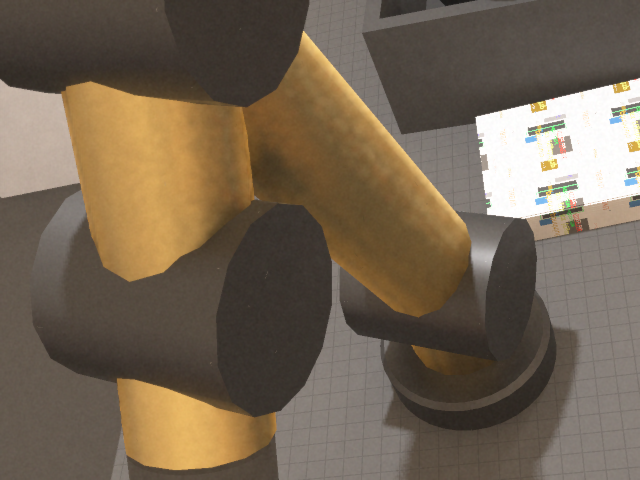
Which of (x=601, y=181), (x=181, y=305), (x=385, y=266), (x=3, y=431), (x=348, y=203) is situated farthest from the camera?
(x=3, y=431)

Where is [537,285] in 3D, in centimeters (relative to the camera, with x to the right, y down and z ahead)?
(16.3, 3.4, 78.6)

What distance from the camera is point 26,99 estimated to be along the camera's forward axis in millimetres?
1997

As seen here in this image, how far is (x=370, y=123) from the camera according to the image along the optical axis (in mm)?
511

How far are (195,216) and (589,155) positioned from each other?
47.3 cm

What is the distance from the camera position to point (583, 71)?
85.4 cm

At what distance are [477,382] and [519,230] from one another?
4.44 inches

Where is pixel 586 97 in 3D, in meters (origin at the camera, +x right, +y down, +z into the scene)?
(0.216, -0.115, 0.849)

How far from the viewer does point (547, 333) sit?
71.9 centimetres

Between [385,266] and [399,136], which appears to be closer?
[385,266]

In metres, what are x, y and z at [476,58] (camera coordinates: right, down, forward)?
(0.128, -0.148, 0.857)

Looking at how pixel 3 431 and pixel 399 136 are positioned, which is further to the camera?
pixel 3 431

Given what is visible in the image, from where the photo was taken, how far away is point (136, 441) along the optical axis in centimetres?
46.6

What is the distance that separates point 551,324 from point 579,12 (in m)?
0.247

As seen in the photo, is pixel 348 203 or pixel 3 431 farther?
pixel 3 431

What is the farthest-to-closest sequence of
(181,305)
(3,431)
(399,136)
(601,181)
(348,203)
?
(3,431)
(399,136)
(601,181)
(348,203)
(181,305)

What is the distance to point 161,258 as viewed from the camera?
42.4cm

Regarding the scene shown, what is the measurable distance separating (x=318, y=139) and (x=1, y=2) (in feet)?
0.502

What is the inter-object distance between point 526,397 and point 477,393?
1.41 inches

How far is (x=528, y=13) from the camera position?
815 millimetres

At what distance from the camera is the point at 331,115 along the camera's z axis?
18.54 inches

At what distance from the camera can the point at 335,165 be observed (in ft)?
1.602

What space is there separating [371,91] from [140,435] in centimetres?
58.5
